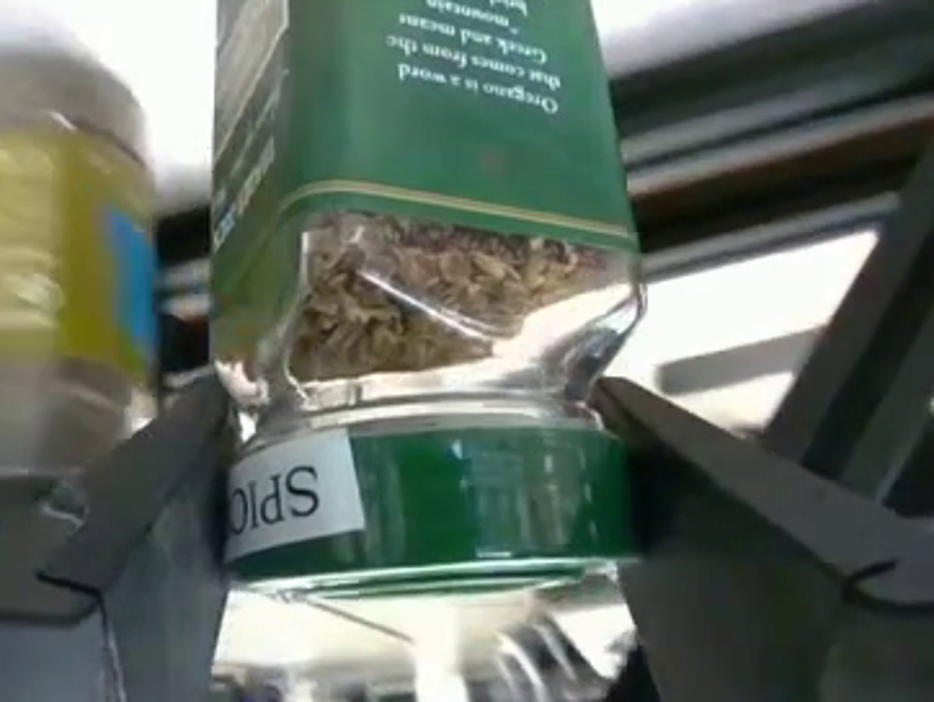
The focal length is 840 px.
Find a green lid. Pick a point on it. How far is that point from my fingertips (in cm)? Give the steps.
Where the fingertips would meet: pixel (436, 428), depth ≈ 10.9 cm
Green lid: pixel (465, 507), depth ≈ 7.5 cm
Forward = object depth - fingertip depth = 7.5 - 10.9 = -3.4 cm
Right of the fingertips ≈ -0.1 cm
Down from the fingertips ≈ 0.1 cm
Straight-line distance = √(forward² + right² + down²) = √((-3.4)² + (-0.1)² + 0.1²) = 3.4 cm
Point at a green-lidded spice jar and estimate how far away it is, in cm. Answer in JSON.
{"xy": [429, 298], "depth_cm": 8.2}
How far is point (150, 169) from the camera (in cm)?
17.8
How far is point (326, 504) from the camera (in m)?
0.077
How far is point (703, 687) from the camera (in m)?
0.079
